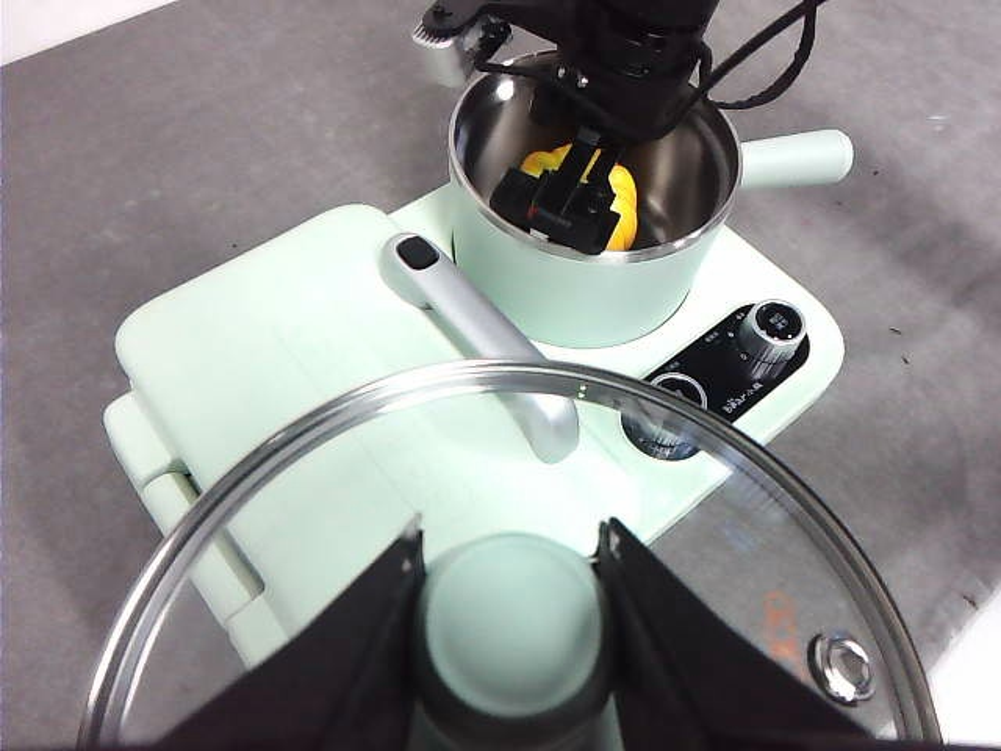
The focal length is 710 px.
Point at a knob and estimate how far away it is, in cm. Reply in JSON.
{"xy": [773, 329], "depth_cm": 40.9}
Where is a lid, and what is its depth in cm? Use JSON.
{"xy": [426, 449], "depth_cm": 34.2}
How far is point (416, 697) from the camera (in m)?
0.10
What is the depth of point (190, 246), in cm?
50.6
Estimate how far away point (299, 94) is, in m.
0.59
